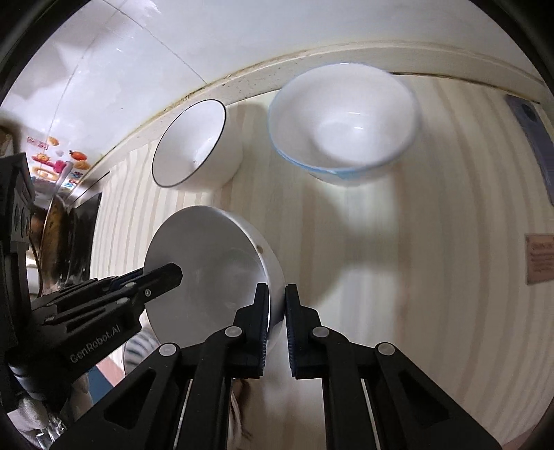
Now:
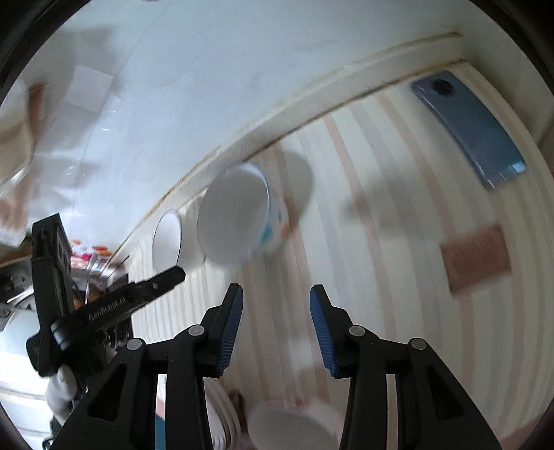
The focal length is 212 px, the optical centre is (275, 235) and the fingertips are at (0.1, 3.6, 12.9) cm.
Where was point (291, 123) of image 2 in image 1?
[399, 65]
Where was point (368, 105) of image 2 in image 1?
[474, 92]
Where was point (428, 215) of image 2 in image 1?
[521, 208]
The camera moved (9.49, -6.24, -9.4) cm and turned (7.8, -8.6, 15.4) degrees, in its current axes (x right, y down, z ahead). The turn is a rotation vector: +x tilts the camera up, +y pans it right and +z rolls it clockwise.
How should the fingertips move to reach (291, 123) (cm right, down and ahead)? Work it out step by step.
Same point in image 1: (399, 65)
Lens distortion: too large to triangulate
Depth by eye ≈ 26.0 cm
Right of the camera ≈ 2.2 cm
Down from the camera ≈ -15.4 cm
From the fingertips = (right, down, depth) - fingertips = (2.2, -15.4, 26.0) - (0.1, 3.6, 12.9) = (2.1, -19.0, 13.1) cm
Between the fingers? no
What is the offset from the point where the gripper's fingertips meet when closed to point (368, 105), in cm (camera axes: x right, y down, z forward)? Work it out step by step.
Same point in image 1: (474, 92)
Lens distortion: too large to triangulate
Depth by eye ≈ 20.7 cm
Right of the camera ≈ 11.6 cm
Down from the camera ≈ -16.2 cm
From the fingertips = (right, down, depth) - fingertips = (11.6, -16.2, 20.7) - (0.1, 3.6, 12.9) = (11.5, -19.8, 7.8) cm
Between the fingers? no
